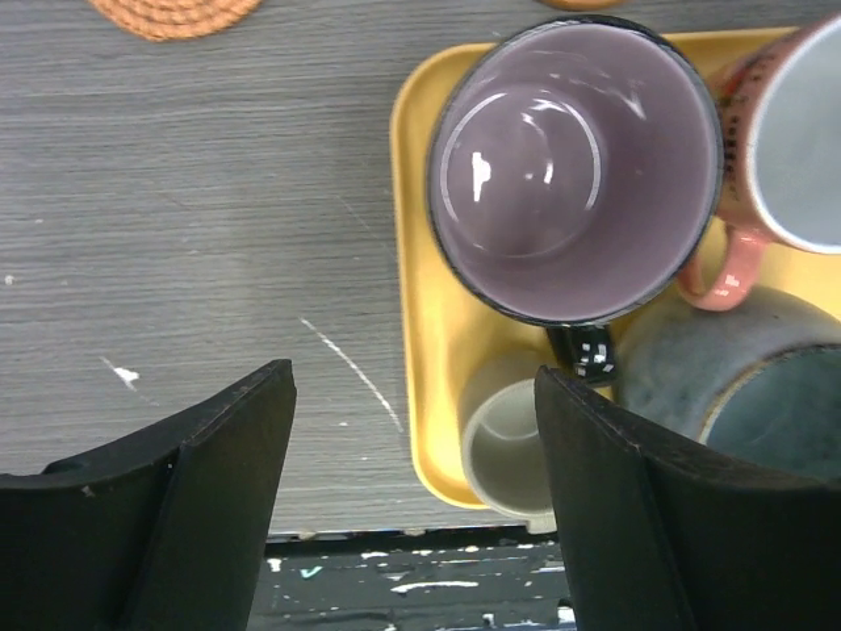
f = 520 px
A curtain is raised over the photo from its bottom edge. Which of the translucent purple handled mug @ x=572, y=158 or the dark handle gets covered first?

the dark handle

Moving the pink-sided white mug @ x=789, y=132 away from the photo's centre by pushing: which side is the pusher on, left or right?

left

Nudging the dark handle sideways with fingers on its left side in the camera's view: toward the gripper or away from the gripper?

away from the gripper

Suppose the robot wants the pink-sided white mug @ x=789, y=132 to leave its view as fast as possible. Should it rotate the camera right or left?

left

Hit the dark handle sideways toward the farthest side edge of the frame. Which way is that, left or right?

left

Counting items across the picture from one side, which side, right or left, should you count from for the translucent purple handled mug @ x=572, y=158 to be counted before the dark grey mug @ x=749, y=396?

left

